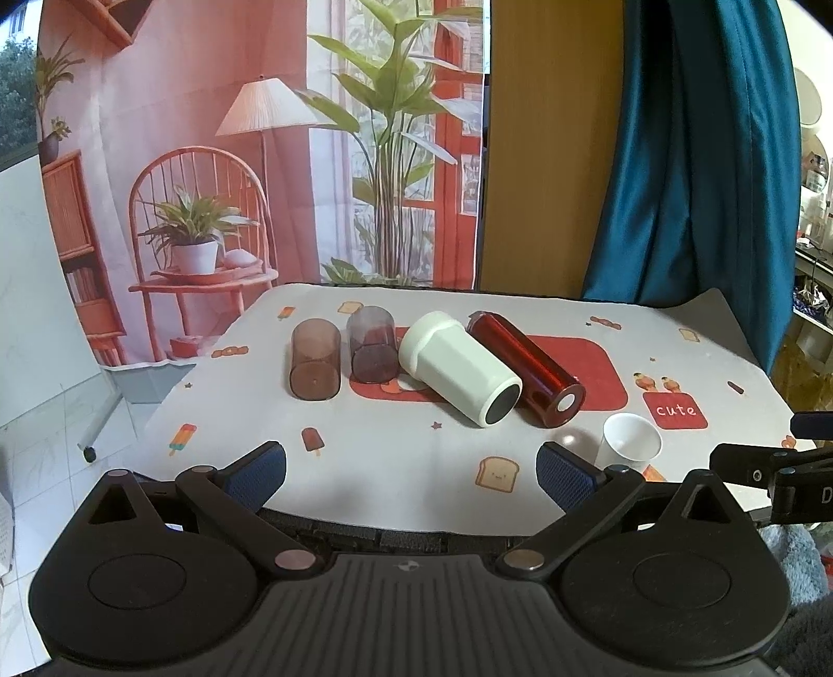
Estimate the brown translucent cup at x=316, y=339's real width, not how big it looks in the image.
A: 1.1 inches
B: 2.4 inches
C: 0.8 inches
D: 1.6 inches

B

The red metallic cup at x=553, y=393 and the big white cup at x=631, y=442: which of them is farther from the lens?
A: the red metallic cup
B: the big white cup

A

What's the distance to the brown translucent cup at x=316, y=339 from the camera position?
A: 11.8 inches
B: 18.9 inches

B

What is the direct line distance between the red metallic cup at x=553, y=393 and the brown translucent cup at x=316, y=339?
A: 19.6 inches
B: 56.7 inches
C: 11.5 inches
D: 33.3 inches

C

